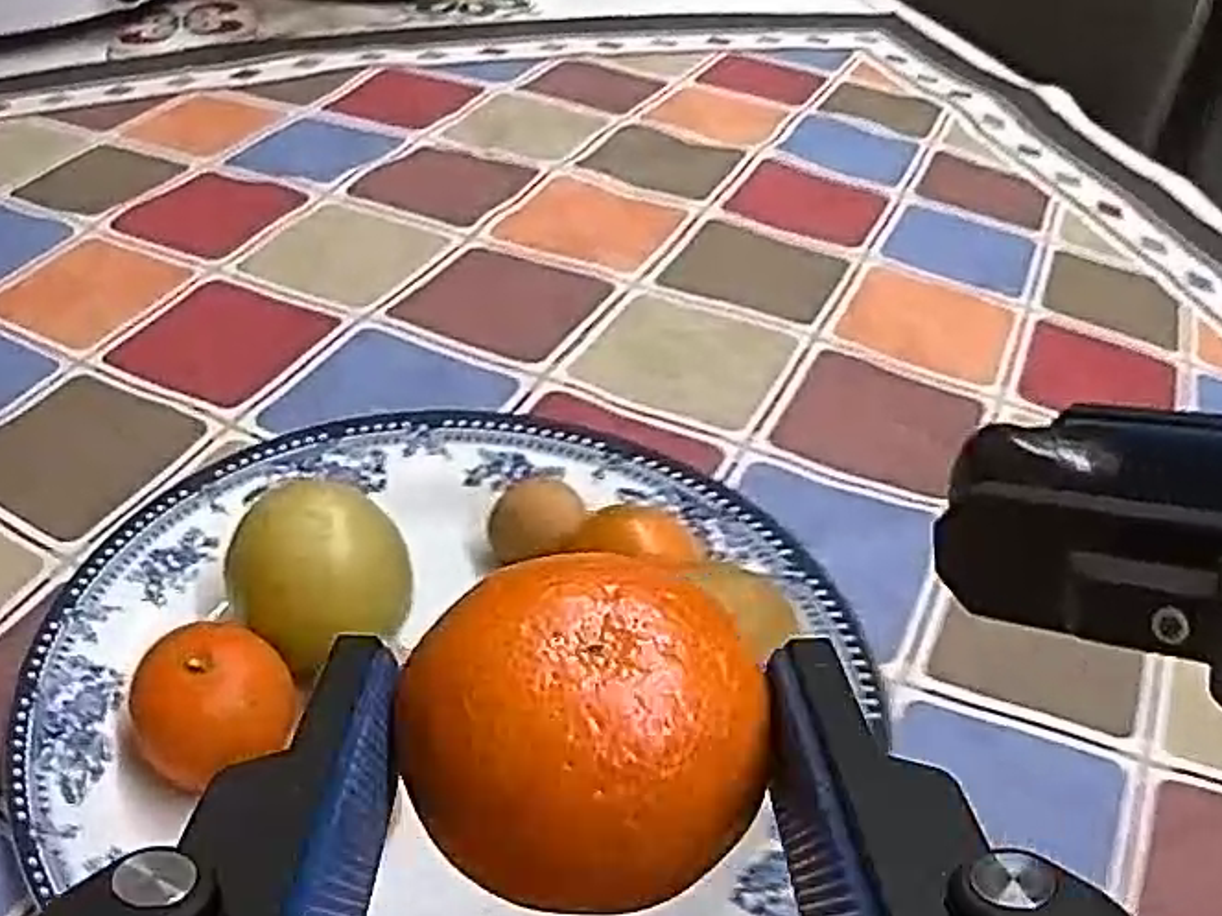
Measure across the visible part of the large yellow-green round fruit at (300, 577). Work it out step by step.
Real span ≈ 4.5 cm
Opposite edges: (236, 611), (394, 529)
Span in the image = √((394 - 236)² + (611 - 529)²) = 178 px
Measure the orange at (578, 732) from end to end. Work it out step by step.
Real span ≈ 3.7 cm
Opposite edges: (399, 732), (767, 732)
Span in the image = 767 - 399 = 368 px
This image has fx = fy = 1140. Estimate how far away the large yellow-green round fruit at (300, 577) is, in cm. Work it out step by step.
Distance = focal length · real span / span in the image = 1140 · 4.5 / 178 = 28.8 cm
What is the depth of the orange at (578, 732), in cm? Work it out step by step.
Distance = focal length · real span / span in the image = 1140 · 3.7 / 368 = 11.5 cm
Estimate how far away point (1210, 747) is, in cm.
27.3
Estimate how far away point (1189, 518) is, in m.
0.122
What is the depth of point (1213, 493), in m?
0.147
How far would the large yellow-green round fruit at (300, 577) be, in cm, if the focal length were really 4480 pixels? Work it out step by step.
Distance = focal length · real span / span in the image = 4480 · 4.5 / 178 = 113.3 cm
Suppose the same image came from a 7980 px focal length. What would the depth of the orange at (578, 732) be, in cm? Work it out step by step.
Distance = focal length · real span / span in the image = 7980 · 3.7 / 368 = 80.2 cm
